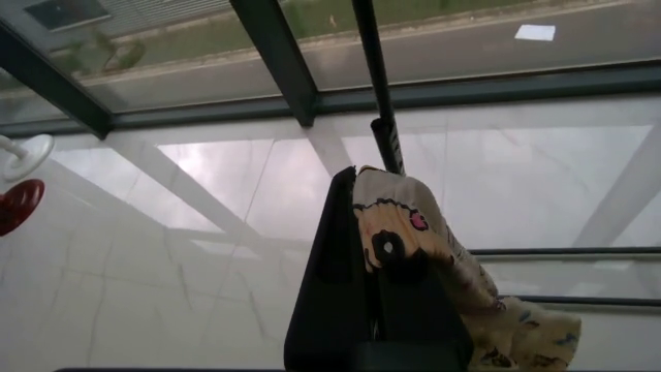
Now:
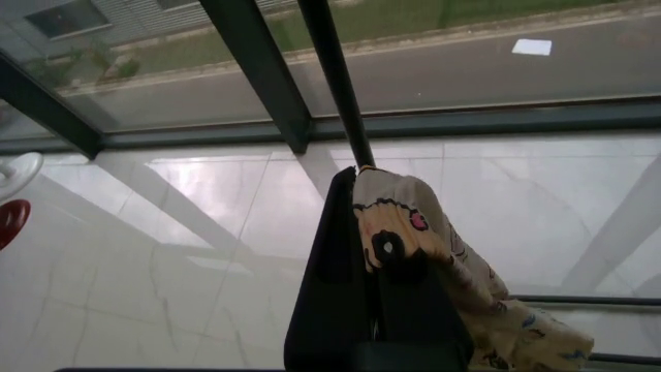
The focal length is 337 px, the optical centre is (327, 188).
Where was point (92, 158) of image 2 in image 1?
[102, 138]
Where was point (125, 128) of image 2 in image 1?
[134, 109]
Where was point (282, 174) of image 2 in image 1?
[289, 149]
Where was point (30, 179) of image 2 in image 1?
[41, 161]
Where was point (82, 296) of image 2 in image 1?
[96, 268]
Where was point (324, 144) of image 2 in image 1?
[331, 117]
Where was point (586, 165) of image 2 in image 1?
[588, 132]
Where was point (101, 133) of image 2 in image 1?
[111, 114]
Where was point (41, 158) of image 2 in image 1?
[52, 140]
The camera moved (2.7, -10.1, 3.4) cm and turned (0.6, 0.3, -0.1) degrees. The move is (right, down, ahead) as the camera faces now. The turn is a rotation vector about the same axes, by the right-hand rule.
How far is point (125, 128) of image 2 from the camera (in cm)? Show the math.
Same point in image 1: (134, 109)
Lens distortion: small
Without the rotation = (134, 109) rotated by (-0.6, -0.3, 0.1) degrees = (132, 112)
Parallax in y = 112 − 128 = -16 px
Pixels from centre = 112 − 188 = -76 px
Depth = (focal length × move down − pixels from centre × move ahead) / parallax = (337 × (-10.1) − (-76) × 3.4) / (-16) = (-3403.7 − (-258.4)) / (-16) = -3145.3 / (-16) = 196.6 cm
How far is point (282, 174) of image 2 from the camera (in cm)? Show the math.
Same point in image 1: (289, 149)
Lens distortion: small
Without the rotation = (289, 149) rotated by (-0.6, -0.3, 0.1) degrees = (287, 152)
Parallax in y = 152 − 174 = -22 px
Pixels from centre = 152 − 188 = -36 px
Depth = (focal length × move down − pixels from centre × move ahead) / parallax = (337 × (-10.1) − (-36) × 3.4) / (-22) = (-3403.7 − (-122.4)) / (-22) = -3281.3 / (-22) = 149.2 cm
